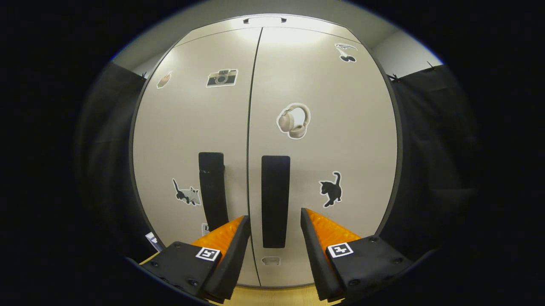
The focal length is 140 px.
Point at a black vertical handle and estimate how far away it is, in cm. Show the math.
Position in the image: (275, 164)
Endpoints: (261, 201), (288, 202)
Apparent span = √((288 − 261)² + (202 − 201)²) = 27 px
True span ≈ 3.1 cm
Depth = focal length × true span ÷ apparent span = 140 × 3.1 ÷ 27 = 16.1 cm
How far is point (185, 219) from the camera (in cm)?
18.4
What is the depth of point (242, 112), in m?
0.18
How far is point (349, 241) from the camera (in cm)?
7.0
